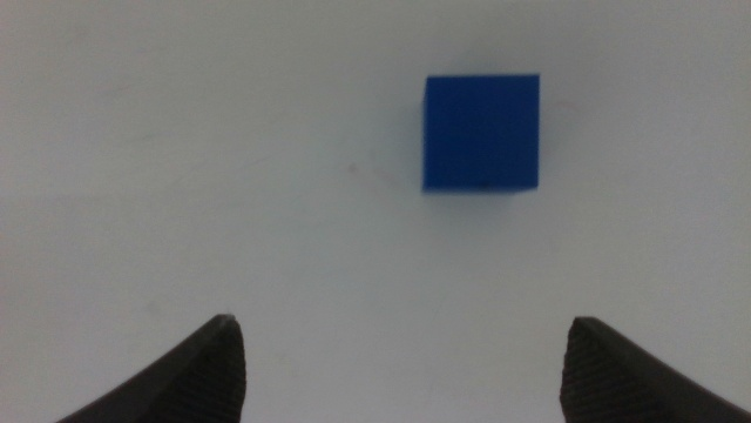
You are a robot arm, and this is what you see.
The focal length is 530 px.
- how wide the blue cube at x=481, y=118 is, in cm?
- 5.1 cm.
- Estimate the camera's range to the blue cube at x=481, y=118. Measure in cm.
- 24.1 cm.
